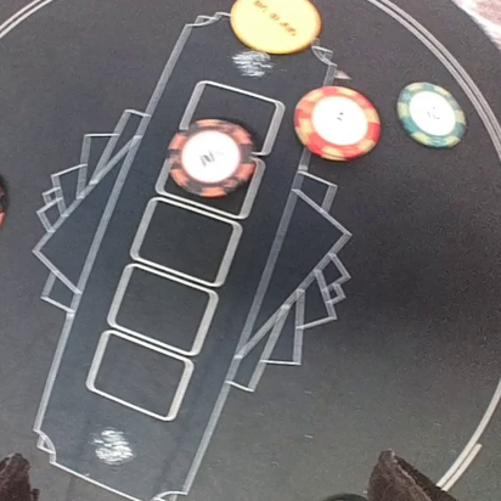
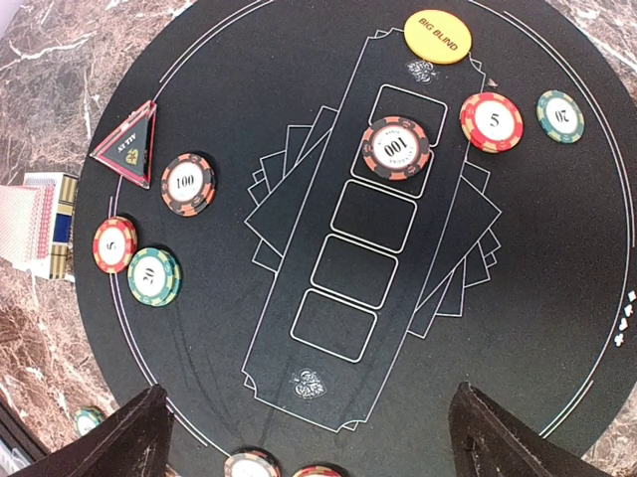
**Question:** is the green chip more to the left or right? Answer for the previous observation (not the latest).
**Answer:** right

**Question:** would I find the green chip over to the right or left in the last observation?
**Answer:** right

